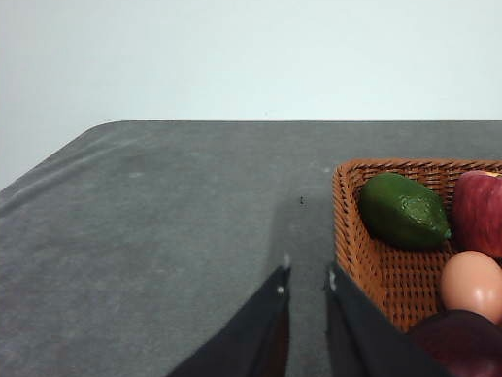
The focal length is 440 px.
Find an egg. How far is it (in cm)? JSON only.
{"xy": [473, 283], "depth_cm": 28.5}
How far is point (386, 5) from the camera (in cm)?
67.0
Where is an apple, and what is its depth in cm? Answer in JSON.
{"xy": [499, 208], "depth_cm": 33.6}
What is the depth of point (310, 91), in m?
0.729
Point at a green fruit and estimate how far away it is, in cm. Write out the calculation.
Pixel: (402, 213)
Opposite edges: (360, 194), (449, 232)
Apparent size = sqrt((449 - 360)^2 + (232 - 194)^2) = 97 px
Actual size ≈ 8.1 cm
Distance from the camera = focal length * actual size / apparent size = 440 * 8.1 / 97 = 36.7 cm
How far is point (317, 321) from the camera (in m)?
0.323
